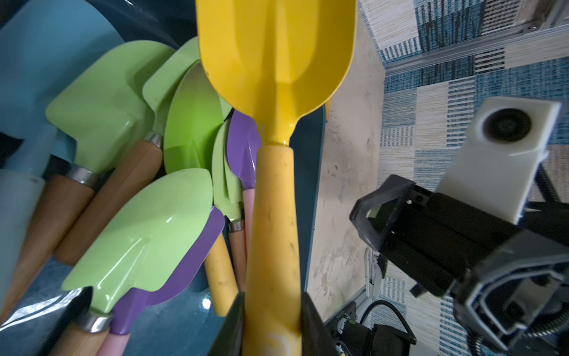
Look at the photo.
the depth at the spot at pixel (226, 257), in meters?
0.187
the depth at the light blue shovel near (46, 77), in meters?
0.105
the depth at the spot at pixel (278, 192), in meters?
0.089
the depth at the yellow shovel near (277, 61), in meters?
0.116
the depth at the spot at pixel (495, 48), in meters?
0.581
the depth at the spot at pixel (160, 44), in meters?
0.136
